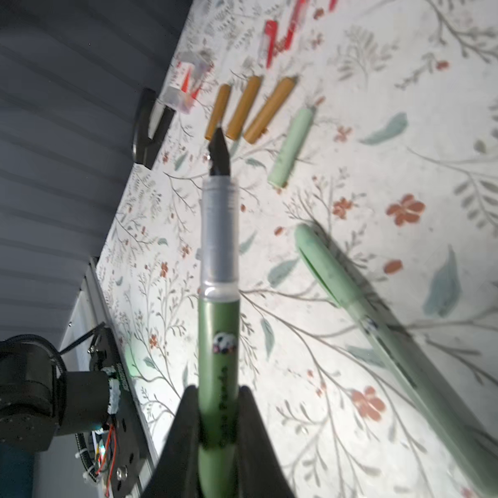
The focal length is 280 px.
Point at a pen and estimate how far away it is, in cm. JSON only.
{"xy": [218, 299], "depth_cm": 7.3}
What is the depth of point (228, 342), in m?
0.073
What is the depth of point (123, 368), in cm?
36.1
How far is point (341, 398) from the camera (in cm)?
15.1
